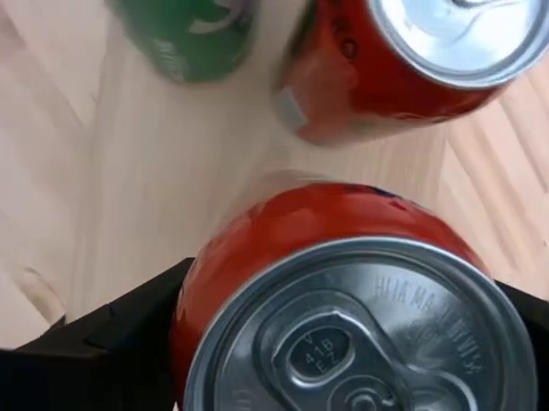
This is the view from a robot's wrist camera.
**Question:** how far is it the red can @ column 413, row 57 to pixel column 430, row 176
a) 0.5 in
b) 2.6 in
c) 5.7 in
d) 1.2 in
**Answer:** c)

**Question:** Between the red can @ column 413, row 57 and the held can @ column 366, row 331, which is at greater depth?
a) the held can
b) the red can
**Answer:** b)

**Question:** At what distance from the camera does pixel column 408, row 266 appear?
a) 2.5 in
b) 1.7 in
**Answer:** a)

**Question:** Can you measure the held can @ column 366, row 331 to pixel column 410, row 371? Use inches.
**Answer:** 0.4 in

**Question:** Estimate how far from the lens pixel column 62, row 287 is.
a) 4.6 in
b) 2.3 in
c) 1.1 in
d) 9.4 in
**Answer:** d)

**Question:** Estimate the distance that separates pixel column 379, row 177 and pixel column 408, row 266.
a) 6.2 in
b) 2.0 in
c) 10.8 in
d) 3.5 in
**Answer:** a)

**Question:** Is the gap between the camera and pixel column 304, row 307 smaller than 5 in?
a) No
b) Yes
**Answer:** b)

**Question:** I want the one farther from the camera, pixel column 379, row 177 or pixel column 410, row 371.
a) pixel column 379, row 177
b) pixel column 410, row 371
**Answer:** a)

